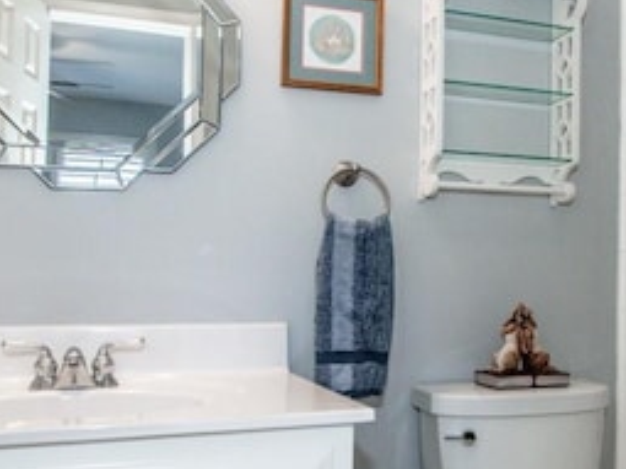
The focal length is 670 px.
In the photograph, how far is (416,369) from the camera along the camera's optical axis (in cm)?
151

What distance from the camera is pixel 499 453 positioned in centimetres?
133

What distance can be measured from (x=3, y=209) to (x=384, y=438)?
36.2 inches

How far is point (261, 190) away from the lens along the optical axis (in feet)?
4.83

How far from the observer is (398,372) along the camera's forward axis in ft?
4.92

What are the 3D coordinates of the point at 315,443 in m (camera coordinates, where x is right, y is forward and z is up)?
(0.01, 0.93, -0.30)

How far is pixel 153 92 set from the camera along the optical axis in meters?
1.44

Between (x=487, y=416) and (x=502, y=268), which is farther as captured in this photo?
(x=502, y=268)

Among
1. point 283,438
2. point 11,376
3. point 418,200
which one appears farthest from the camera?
point 418,200

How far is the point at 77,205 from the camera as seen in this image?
1.39 metres

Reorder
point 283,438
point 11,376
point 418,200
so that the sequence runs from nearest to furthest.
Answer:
1. point 283,438
2. point 11,376
3. point 418,200

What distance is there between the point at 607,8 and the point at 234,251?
1143 millimetres

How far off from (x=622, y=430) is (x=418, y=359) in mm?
591

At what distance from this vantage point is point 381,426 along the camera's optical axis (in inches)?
58.2

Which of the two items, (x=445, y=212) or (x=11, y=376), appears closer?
(x=11, y=376)

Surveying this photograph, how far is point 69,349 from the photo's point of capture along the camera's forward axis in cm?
130

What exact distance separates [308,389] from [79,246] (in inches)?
22.0

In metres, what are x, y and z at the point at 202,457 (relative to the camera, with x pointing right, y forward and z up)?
(-0.15, 0.89, -0.30)

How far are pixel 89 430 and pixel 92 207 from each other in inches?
25.6

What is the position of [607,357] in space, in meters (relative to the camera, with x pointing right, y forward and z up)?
(0.76, 1.63, -0.32)

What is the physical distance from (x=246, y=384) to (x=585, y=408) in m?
0.73

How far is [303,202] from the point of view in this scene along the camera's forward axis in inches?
58.6
